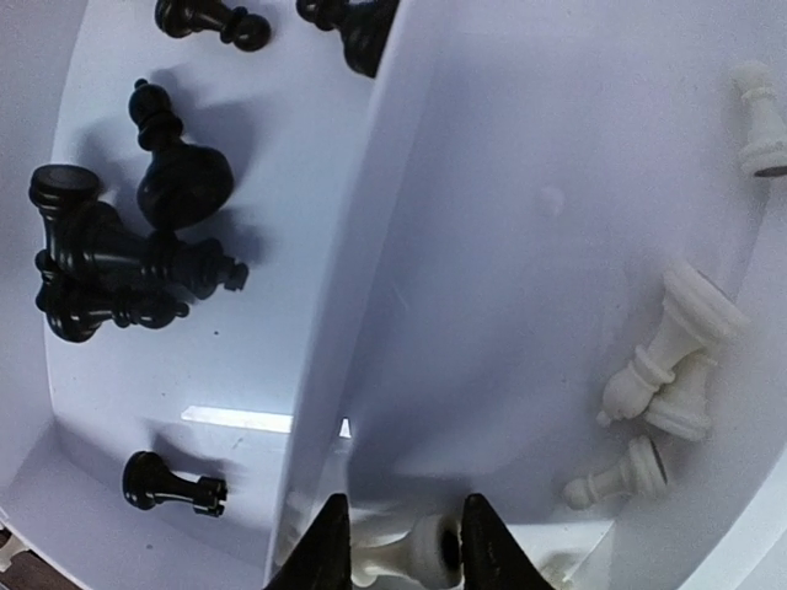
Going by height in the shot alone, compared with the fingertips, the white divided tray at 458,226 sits higher.
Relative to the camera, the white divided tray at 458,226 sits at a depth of 7.7 centimeters.
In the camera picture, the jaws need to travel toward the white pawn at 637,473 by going up.
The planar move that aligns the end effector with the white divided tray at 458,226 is 0.9 centimeters to the right and 6.7 centimeters up.
